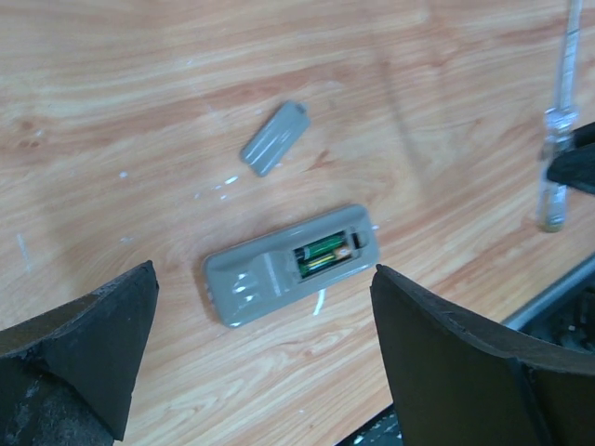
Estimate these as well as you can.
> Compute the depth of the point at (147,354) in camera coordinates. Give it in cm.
24.1 cm
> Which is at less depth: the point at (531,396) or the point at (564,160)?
the point at (531,396)
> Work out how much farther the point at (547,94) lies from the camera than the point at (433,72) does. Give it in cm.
8.0 cm
